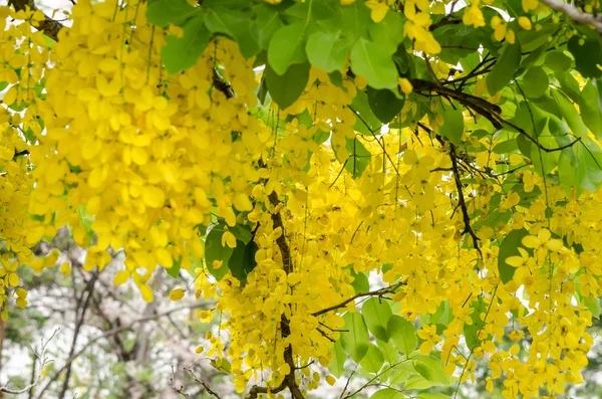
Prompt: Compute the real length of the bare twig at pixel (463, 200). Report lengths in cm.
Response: 18.7 centimeters end to end.

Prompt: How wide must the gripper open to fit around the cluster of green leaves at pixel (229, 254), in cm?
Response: Looks like 9.0 centimeters.

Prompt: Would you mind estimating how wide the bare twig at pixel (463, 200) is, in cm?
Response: The bare twig at pixel (463, 200): about 1.1 centimeters.

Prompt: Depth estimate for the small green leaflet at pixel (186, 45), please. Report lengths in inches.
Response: It's 51.0 inches away.

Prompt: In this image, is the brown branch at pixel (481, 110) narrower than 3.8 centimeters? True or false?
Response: True

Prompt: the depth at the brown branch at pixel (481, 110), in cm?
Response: Maybe 159.4 centimeters.

